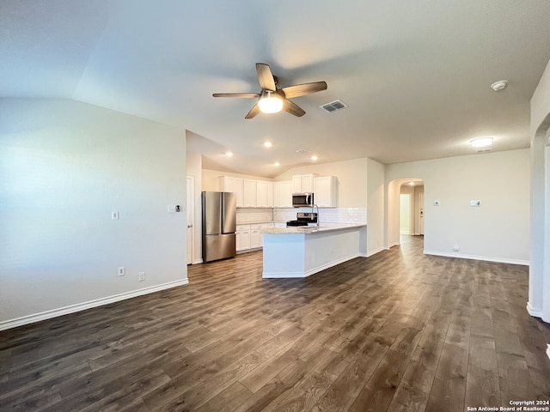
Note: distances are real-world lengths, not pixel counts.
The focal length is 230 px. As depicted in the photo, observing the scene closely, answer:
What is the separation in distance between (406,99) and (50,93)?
4410 mm

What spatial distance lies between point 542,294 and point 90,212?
5857mm

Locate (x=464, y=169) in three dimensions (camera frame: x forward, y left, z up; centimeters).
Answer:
(585, -492, 95)

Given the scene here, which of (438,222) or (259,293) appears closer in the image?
(259,293)

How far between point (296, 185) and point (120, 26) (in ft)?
18.2

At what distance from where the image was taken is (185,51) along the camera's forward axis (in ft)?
6.78

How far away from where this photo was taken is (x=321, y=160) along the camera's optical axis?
642cm

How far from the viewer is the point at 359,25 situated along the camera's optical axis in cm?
178

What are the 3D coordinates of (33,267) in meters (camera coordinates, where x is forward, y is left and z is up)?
(2.71, 2.91, -0.74)

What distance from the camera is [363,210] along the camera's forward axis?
6.14 metres

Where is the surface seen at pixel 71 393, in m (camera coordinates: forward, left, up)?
(1.64, 1.48, -1.37)

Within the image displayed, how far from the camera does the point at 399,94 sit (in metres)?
2.82

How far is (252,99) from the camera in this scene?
9.99 ft

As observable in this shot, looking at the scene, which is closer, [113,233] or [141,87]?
[141,87]

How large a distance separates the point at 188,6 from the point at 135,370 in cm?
287

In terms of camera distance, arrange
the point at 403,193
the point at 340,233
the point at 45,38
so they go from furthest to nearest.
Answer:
the point at 403,193, the point at 340,233, the point at 45,38

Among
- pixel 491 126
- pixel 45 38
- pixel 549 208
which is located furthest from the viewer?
pixel 491 126

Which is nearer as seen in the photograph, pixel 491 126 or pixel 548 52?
pixel 548 52

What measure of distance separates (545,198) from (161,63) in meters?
4.57

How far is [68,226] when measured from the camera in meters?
2.93

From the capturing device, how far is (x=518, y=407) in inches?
59.3

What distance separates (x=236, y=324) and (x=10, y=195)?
2993 mm

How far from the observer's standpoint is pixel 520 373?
1799mm
